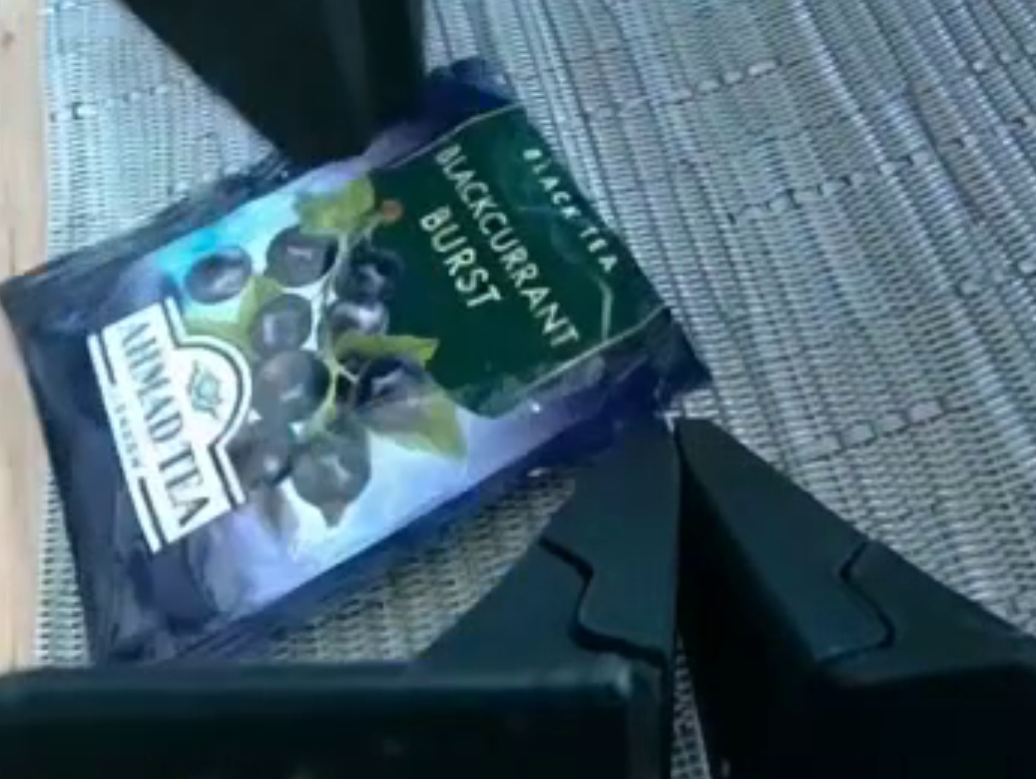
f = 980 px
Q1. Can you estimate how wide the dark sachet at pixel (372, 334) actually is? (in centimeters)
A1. 7.1

